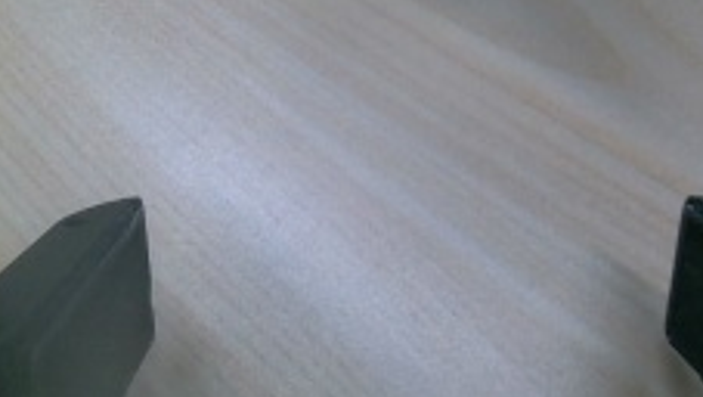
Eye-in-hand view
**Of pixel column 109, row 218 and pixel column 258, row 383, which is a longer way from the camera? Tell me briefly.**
pixel column 258, row 383

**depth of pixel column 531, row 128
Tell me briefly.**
Somewhere near 12.6cm.

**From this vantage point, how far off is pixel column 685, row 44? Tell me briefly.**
Depth: 13.4cm.

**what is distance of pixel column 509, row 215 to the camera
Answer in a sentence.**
The camera is 11.8cm from pixel column 509, row 215.

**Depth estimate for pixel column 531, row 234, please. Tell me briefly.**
Close to 11.7cm.

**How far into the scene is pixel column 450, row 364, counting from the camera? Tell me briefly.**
Around 10.7cm.

